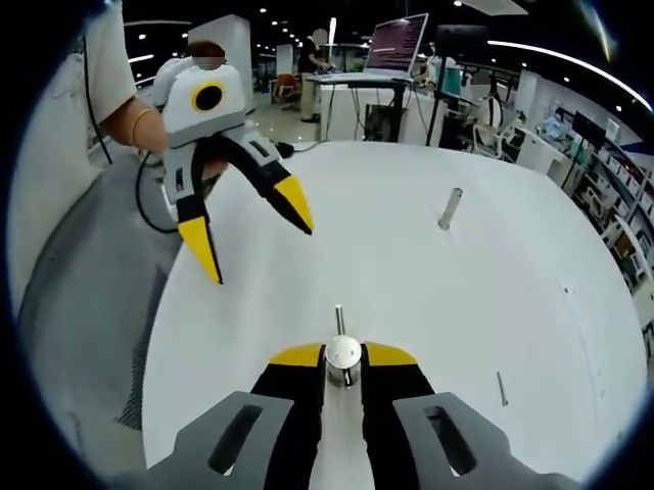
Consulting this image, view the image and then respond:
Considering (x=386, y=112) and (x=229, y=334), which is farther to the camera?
(x=386, y=112)

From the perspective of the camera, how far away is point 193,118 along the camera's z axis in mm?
120

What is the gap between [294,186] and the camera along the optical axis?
16.2cm

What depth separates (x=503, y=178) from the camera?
0.44 m

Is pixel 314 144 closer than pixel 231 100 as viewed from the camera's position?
No

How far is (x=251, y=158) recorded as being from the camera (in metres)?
0.16

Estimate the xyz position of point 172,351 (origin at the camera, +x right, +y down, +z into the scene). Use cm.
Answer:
(-16.5, 10.2, 15.0)

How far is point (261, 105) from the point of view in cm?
420.5

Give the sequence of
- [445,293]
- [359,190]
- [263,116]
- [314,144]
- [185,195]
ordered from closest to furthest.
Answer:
[185,195], [445,293], [359,190], [314,144], [263,116]

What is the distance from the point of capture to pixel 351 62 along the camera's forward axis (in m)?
3.27

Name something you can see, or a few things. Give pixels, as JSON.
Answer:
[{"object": "cotter pin", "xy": [339, 317]}]

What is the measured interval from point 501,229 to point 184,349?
0.46 m

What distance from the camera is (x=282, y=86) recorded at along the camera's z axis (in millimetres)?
3608

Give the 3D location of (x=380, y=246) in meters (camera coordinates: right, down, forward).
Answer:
(0.050, -0.003, 0.254)

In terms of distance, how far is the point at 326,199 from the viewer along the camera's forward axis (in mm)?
316

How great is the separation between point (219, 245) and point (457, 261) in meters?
0.30

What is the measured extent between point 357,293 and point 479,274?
158 mm

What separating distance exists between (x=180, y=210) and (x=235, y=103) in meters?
0.10
